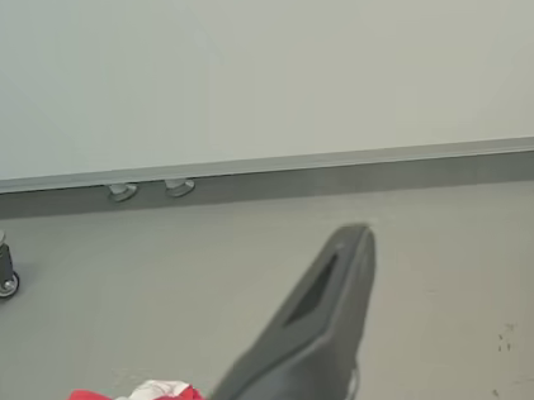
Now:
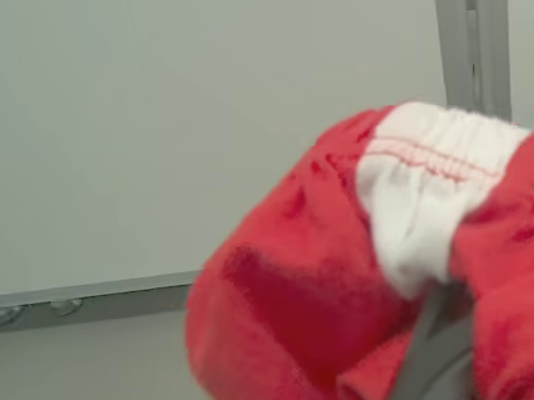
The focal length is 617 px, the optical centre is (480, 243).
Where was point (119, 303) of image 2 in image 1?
[231, 186]
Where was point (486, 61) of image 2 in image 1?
out of view
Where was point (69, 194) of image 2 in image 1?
[184, 61]
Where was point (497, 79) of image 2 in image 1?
out of view
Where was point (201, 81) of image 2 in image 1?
out of view
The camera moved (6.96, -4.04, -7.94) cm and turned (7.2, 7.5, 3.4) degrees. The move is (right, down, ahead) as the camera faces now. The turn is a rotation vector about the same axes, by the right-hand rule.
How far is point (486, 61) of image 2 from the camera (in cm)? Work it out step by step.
Same point in image 1: out of view, so can't triangulate
Depth by eye ≈ 74.3 cm
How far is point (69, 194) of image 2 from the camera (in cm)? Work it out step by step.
Same point in image 1: (184, 61)
Lens distortion: too large to triangulate
Depth by eye ≈ 77.7 cm
